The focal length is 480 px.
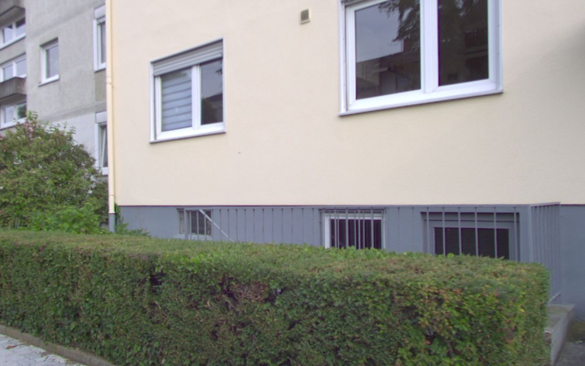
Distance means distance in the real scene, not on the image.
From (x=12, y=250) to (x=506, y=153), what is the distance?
4.98 meters

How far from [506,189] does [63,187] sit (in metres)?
7.51

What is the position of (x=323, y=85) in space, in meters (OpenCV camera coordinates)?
(0.38, -1.18, 6.08)

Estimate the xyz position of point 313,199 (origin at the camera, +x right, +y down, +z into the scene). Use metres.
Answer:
(0.25, 0.21, 6.11)

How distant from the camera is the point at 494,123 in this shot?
4922mm

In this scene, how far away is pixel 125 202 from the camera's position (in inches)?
333

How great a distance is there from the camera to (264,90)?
661cm

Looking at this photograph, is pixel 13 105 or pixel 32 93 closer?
pixel 32 93

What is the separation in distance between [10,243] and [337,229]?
3585 millimetres

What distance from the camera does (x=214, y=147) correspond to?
717cm

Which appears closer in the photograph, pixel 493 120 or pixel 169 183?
pixel 493 120

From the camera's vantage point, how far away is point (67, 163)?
29.1ft

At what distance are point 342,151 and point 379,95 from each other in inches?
30.0

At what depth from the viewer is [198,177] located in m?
7.37

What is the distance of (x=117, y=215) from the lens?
8.66m

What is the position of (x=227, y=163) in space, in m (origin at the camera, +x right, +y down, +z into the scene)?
(-0.96, -0.28, 7.03)

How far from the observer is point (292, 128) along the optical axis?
6326 millimetres

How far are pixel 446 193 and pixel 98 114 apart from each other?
10.2 meters

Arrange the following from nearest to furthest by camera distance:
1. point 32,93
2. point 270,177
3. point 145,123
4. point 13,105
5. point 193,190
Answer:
point 270,177 → point 193,190 → point 145,123 → point 32,93 → point 13,105

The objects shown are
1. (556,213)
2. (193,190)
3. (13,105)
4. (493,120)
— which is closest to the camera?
(556,213)

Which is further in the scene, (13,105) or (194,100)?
(13,105)

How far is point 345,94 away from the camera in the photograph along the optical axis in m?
5.91

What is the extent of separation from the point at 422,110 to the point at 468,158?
0.71 meters
